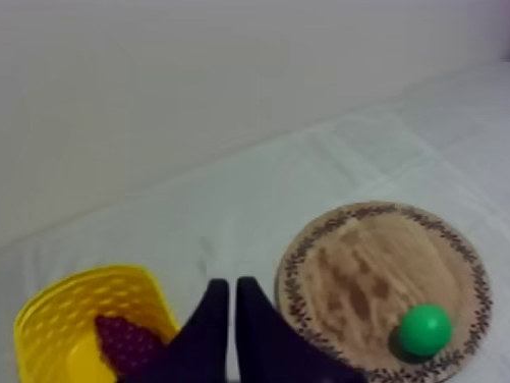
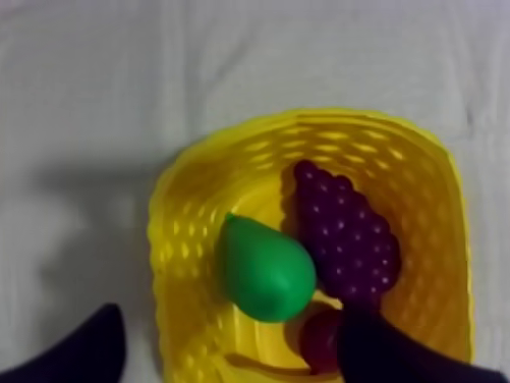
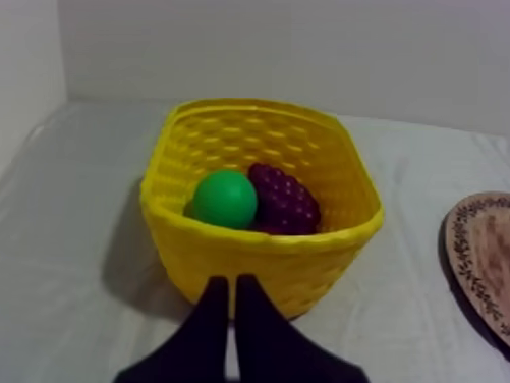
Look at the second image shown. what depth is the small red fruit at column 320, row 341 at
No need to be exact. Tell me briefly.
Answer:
Its depth is about 296 millimeters.
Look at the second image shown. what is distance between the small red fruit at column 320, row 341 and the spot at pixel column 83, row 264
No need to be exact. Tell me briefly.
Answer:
About 232 millimeters apart.
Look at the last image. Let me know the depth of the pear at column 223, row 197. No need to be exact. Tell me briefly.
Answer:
It's about 355 millimeters away.
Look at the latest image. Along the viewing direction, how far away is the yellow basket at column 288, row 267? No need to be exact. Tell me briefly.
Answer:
The depth is 258 millimeters.
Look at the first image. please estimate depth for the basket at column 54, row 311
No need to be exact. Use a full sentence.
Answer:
The camera is 418 millimeters from the basket at column 54, row 311.
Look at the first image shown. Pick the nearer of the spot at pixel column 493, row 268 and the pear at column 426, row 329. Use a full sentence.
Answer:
The pear at column 426, row 329 is closer to the camera.
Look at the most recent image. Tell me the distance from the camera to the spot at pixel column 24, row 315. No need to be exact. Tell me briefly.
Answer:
It's 295 millimeters away.
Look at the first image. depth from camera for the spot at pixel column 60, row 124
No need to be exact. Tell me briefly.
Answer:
That's 543 millimeters.
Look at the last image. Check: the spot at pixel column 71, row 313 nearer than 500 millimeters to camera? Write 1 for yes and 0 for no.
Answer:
1
